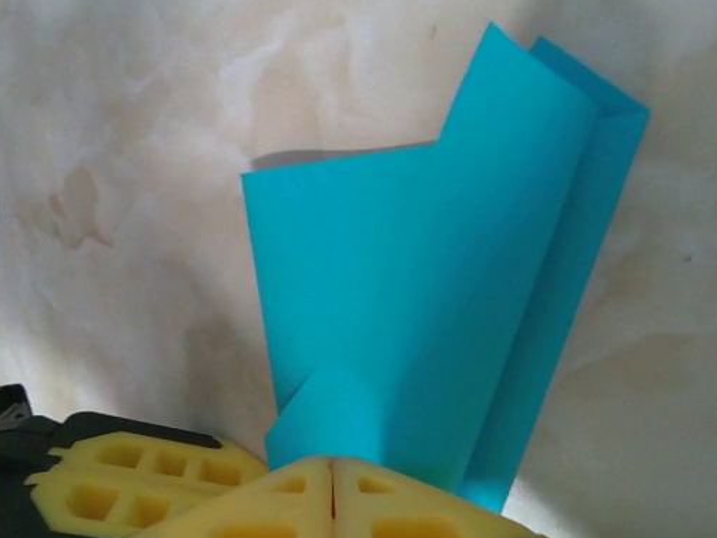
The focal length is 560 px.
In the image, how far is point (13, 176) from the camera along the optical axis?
0.213 meters

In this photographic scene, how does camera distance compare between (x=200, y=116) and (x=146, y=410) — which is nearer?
(x=200, y=116)

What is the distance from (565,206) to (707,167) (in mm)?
17

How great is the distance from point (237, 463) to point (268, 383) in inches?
0.92

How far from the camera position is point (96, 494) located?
0.378ft

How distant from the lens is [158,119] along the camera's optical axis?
0.141 meters

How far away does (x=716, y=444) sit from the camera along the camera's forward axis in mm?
75

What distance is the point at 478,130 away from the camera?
0.081 metres

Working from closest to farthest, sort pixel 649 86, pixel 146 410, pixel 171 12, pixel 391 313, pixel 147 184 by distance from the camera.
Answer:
pixel 649 86, pixel 391 313, pixel 171 12, pixel 147 184, pixel 146 410

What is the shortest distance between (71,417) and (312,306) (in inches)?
2.93

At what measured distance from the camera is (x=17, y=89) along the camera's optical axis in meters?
0.195

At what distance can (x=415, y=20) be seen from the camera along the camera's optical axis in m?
0.090

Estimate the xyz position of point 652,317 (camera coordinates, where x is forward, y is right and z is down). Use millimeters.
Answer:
(77, 39, 6)

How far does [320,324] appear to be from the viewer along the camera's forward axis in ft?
0.378

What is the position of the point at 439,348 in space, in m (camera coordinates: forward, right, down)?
(0.094, 0.013, 0.013)

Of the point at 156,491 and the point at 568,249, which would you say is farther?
the point at 156,491

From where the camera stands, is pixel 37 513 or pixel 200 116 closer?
pixel 37 513

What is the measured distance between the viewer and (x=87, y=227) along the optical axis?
0.179 meters

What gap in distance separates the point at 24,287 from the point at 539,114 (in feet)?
0.746

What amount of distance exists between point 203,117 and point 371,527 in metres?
0.098

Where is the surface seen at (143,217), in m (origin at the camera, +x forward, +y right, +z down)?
(0.155, -0.061, -0.015)

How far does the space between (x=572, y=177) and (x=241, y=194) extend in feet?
0.242

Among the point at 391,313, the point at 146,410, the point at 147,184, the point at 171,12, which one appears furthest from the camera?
the point at 146,410
